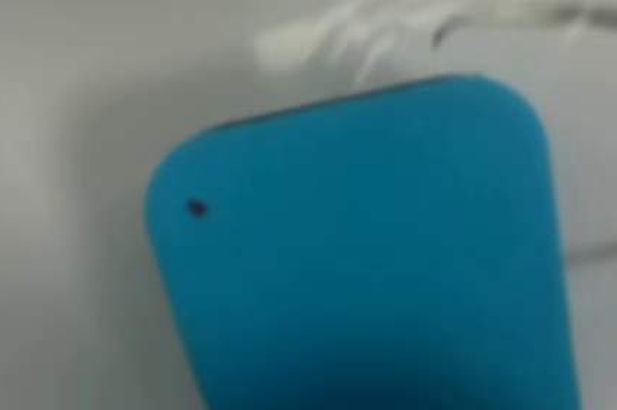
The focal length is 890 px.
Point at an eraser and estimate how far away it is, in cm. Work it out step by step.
Location: (370, 334)
Opposite edges: (206, 402), (571, 360)
Size in the image = sqrt((571 - 206)^2 + (402 - 360)^2) = 367 px
True size ≈ 4.8 cm
Depth = focal length * true size / size in the image = 890 * 4.8 / 367 = 11.6 cm
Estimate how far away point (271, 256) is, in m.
0.11
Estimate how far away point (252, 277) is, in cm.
11.5
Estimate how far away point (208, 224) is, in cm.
11.3
